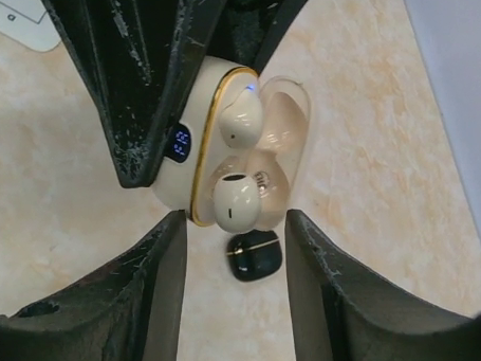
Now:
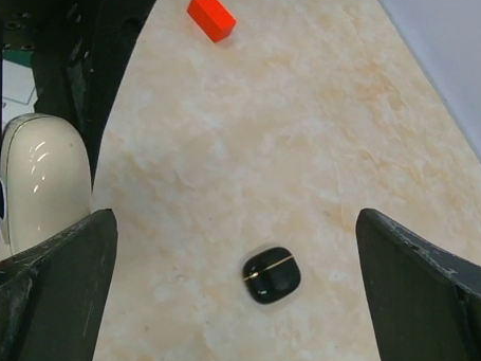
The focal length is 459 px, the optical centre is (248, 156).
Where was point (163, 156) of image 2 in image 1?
hidden
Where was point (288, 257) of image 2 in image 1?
[274, 240]
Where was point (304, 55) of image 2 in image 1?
[325, 38]
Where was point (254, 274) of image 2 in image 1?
[238, 251]
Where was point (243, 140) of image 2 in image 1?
hidden
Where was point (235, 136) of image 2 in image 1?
hidden
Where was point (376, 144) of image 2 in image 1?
[374, 144]
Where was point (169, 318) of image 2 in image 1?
hidden
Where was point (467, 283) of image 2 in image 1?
on the gripper
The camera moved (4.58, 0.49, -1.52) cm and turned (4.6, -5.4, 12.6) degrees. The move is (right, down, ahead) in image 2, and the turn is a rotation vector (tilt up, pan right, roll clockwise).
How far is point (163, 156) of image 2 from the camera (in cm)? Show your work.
Same point in image 1: hidden, so can't triangulate
Depth by eye ≈ 43.8 cm
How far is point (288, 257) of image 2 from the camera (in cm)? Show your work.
Same point in image 1: (274, 240)
Lens distortion: small
Without the rotation = (274, 240) rotated by (-4.6, 5.4, -12.6) degrees = (341, 267)
Shift in x = 341 − 288 = 53 px
Pixels from centre = 341 − 248 = 93 px
Depth = (focal length × move right − pixels from centre × move ahead) / shift = (459 × 4.58 − 93 × (-1.52)) / 53 = (2102.22 − (-141.36)) / 53 = 2243.58 / 53 = 42.3 cm
